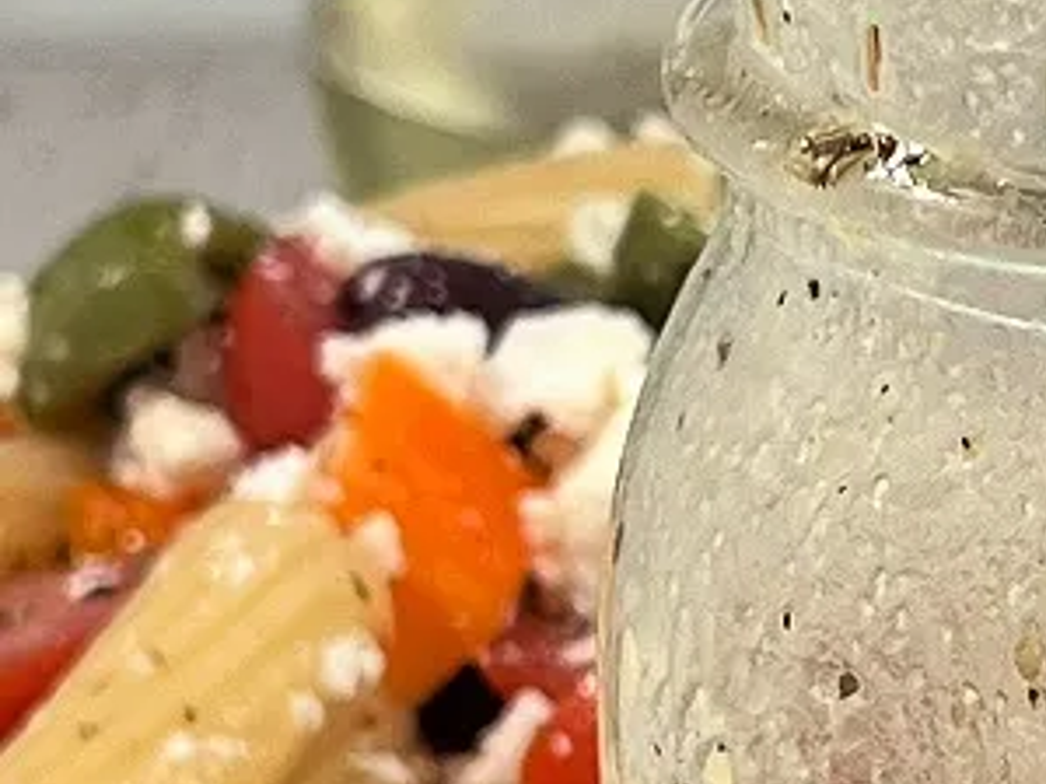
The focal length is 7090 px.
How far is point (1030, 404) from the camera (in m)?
0.390
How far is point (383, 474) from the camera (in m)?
0.511
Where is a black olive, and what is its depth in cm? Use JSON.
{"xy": [439, 292], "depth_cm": 53.3}
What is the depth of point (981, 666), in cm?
38.9
